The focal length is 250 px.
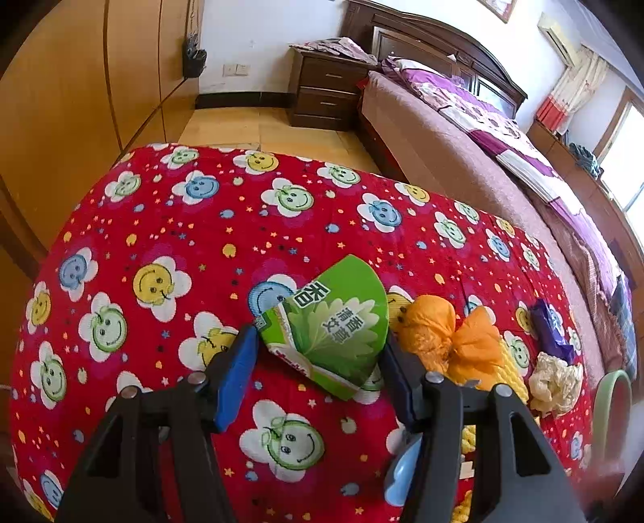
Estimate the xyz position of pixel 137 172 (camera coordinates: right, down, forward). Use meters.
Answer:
(-0.164, -0.084, 0.167)

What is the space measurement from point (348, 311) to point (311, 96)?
151.6cm

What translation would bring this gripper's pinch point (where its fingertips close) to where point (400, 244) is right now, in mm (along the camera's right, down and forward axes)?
(61, -51, 47)

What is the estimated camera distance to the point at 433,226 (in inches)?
7.85

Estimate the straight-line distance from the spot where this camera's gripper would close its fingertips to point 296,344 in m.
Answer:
0.026

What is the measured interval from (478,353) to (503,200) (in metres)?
0.715

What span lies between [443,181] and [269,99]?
53.48 inches

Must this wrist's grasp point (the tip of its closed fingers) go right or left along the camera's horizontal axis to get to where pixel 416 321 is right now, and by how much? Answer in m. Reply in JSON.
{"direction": "right", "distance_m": 0.049}

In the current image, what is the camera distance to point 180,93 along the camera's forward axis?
898mm

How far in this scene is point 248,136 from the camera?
1.231 m

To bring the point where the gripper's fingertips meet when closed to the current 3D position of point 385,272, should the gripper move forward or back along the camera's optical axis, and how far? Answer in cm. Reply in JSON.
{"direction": "forward", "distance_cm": 2.9}

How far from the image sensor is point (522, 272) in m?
0.202

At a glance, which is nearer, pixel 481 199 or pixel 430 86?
pixel 481 199

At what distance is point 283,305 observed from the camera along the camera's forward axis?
11.1 cm

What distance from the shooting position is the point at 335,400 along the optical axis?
109 mm

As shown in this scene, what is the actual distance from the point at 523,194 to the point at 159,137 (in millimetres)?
1417

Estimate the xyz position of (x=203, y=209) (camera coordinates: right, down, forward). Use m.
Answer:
(-0.082, -0.040, 0.158)

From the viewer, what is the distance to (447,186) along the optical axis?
0.778 metres

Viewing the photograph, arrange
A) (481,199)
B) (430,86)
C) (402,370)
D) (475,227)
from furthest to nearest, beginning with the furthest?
(430,86) > (481,199) > (475,227) > (402,370)

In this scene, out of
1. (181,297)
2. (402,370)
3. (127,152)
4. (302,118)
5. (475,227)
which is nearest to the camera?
(402,370)

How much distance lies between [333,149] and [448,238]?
1263 mm

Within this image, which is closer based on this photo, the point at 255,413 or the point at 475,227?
the point at 255,413

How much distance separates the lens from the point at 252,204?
0.554ft

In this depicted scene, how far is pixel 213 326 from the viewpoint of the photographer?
0.387 ft

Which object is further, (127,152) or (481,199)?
(481,199)

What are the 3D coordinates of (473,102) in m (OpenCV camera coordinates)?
(1.070, -1.133, 1.184)

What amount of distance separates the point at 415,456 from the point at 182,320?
0.140 metres
